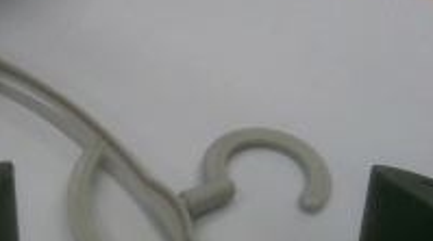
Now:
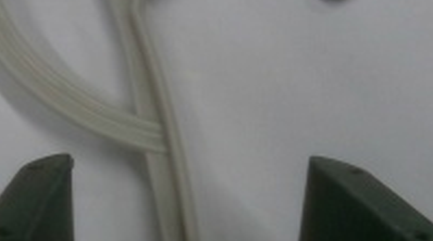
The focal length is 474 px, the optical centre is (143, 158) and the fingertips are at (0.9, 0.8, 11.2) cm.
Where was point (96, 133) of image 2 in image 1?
out of view
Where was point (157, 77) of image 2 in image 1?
out of view
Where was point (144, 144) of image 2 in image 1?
out of view
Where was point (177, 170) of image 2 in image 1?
out of view
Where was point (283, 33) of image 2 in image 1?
[286, 238]
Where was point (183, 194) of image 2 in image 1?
out of view
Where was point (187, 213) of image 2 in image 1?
out of view
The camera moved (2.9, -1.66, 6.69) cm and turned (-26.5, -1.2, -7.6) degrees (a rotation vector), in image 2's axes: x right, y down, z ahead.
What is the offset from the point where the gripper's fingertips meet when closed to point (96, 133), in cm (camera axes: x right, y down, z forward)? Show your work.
In image 1: out of view, so can't triangulate
Estimated depth: about 12.7 cm
Right of the camera = (x - centre x) * depth / focal length = (96 - 143) * 12.7 / 474 = -1.3 cm
Down from the camera = (y - centre y) * depth / focal length = (133 - 158) * 12.7 / 474 = -0.7 cm
From the fingertips = (right, down, depth) - fingertips = (-1.3, -0.7, 12.7) - (0.9, 0.8, 11.2) = (-2.2, -1.5, 1.5) cm
Would closing now pinch that exact spot? no
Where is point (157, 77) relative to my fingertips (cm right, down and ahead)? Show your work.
In image 1: out of view, so can't triangulate
Estimated depth: about 13.1 cm
Right of the camera = (x - centre x) * depth / focal length = (157 - 143) * 13.1 / 474 = 0.4 cm
Down from the camera = (y - centre y) * depth / focal length = (77 - 158) * 13.1 / 474 = -2.2 cm
From the fingertips = (right, down, depth) - fingertips = (0.4, -2.2, 13.1) - (0.9, 0.8, 11.2) = (-0.5, -3.0, 1.9) cm
Would closing now pinch that exact spot? no
